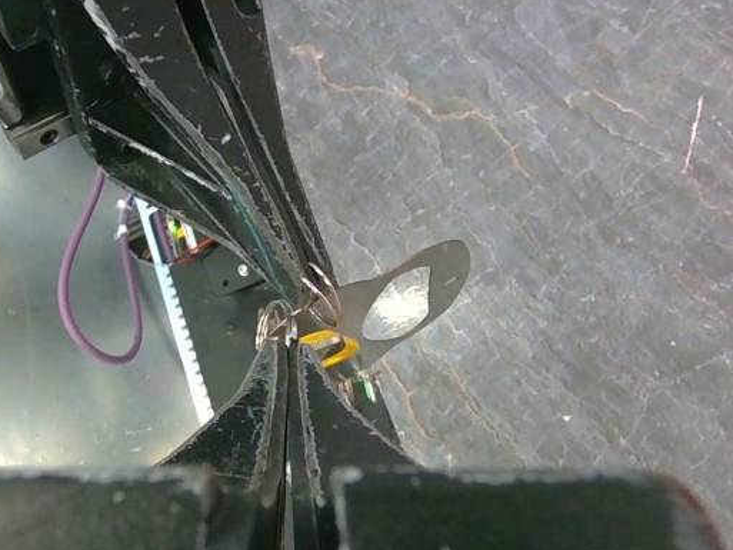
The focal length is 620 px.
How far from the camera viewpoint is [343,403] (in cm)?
10.2

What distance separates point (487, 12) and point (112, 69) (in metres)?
0.499

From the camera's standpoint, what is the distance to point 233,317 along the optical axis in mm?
537

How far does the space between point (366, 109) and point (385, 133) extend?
31mm

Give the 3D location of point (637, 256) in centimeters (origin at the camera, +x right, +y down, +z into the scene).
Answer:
(21.1, -1.4, 51.0)

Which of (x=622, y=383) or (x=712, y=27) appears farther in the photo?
(x=712, y=27)

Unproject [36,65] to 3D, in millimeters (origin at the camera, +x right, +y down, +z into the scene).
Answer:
(-92, -59, 162)

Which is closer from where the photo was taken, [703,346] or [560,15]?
[703,346]

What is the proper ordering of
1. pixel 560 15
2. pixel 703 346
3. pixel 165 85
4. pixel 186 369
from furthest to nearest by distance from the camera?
pixel 560 15, pixel 186 369, pixel 703 346, pixel 165 85

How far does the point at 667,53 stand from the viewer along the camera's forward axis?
1.805ft

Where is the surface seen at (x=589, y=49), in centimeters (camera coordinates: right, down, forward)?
(19.2, -19.7, 56.2)

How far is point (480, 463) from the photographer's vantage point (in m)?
0.485

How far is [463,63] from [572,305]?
0.783 ft

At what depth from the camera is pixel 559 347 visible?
1.640 feet

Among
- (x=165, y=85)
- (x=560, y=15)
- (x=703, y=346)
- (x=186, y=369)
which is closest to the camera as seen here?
(x=165, y=85)

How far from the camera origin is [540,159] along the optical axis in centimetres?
54.1

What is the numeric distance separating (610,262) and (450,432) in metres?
0.185

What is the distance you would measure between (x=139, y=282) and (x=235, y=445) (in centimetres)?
51.8

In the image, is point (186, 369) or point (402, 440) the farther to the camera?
point (186, 369)

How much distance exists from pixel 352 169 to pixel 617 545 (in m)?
0.543

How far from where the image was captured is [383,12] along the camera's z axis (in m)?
0.602

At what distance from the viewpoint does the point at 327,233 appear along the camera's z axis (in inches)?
21.69

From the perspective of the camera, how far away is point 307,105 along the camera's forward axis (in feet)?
1.927
